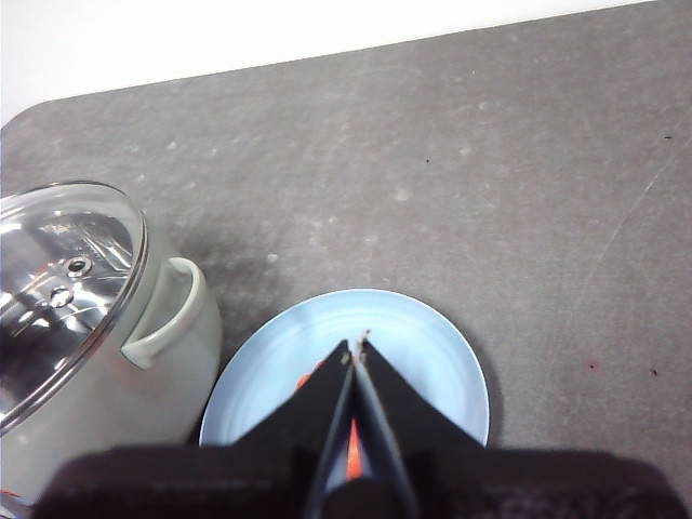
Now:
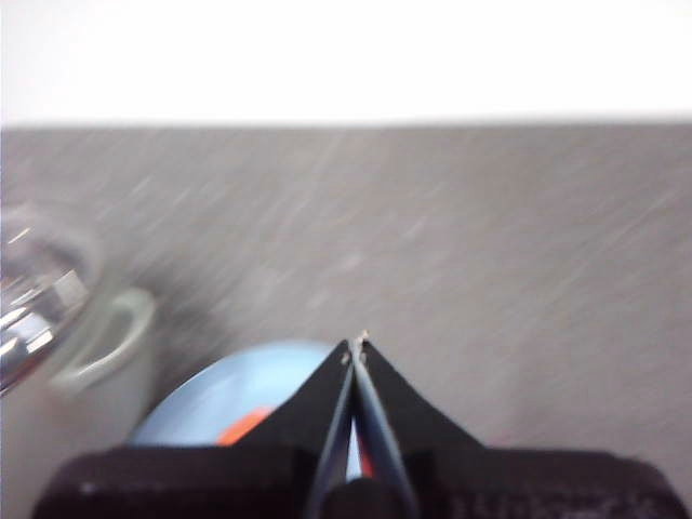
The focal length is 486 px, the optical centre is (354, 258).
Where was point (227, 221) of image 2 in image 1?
[265, 169]
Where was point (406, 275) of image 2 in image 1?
[461, 202]
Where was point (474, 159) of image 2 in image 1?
[521, 64]
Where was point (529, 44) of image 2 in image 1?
out of view
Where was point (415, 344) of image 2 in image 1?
[481, 274]
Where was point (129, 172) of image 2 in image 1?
[158, 132]
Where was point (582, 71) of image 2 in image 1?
out of view
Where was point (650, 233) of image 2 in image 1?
out of view
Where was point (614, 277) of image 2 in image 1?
out of view
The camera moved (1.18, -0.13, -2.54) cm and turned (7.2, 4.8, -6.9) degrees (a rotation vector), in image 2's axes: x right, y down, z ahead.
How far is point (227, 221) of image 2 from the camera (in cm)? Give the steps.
Match in image 1: (265, 169)
Lens distortion: small
With the camera's turn undone = (265, 169) rotated by (-7.2, -4.8, 6.9) degrees = (232, 217)
Disparity in x = 232 - 227 = 5 px, too small to triangulate
Estimated depth ≈ 60.5 cm
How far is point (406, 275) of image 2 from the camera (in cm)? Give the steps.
Match in image 1: (461, 202)
Lens distortion: small
With the camera's turn undone = (461, 202) rotated by (-7.2, -4.8, 6.9) degrees = (421, 274)
Disparity in x = 421 - 406 = 15 px
Pixels from centre = 421 - 354 = 67 px
Depth = (focal length × move right - pixels from centre × move ahead) / disparity = (486 × 1.18 - 67 × (-2.54)) / 15 = (573.48 - (-170.18)) / 15 = 743.66 / 15 = 49.6 cm
